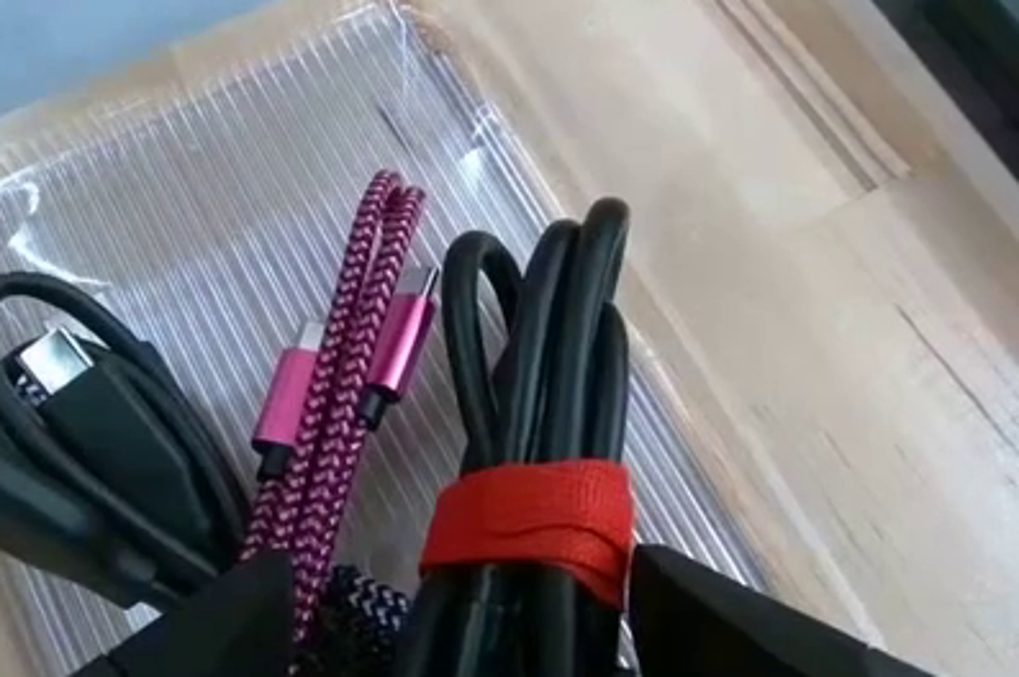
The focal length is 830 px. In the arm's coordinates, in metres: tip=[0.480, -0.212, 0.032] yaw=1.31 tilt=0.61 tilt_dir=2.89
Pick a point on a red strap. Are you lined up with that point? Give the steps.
Red strap: pixel (542, 514)
Going straight down, the gripper lands at: (472, 573)
Gap right in the picture: about 0.009 m
Gap up in the picture: about 0.006 m
Picture right, in the arm's axes = (cos(yaw), sin(yaw)) = (cos(1.31), sin(1.31)) = (0.258, 0.966)
Picture up, in the arm's axes = (-sin(yaw), cos(yaw)) = (-0.966, 0.258)
Move = gap right * picture right + gap up * picture up = 0.009 * (0.258, 0.966) + 0.006 * (-0.966, 0.258) = (-0.003, 0.010) m
Target = tip + move = (0.480, -0.212) + (-0.003, 0.010) = (0.477, -0.202) m
Distance to move = sqrt((-0.003)^2 + 0.010^2) = 0.010 m
Lined up (within 0.02 m)? 0.010 < 0.02, so yes
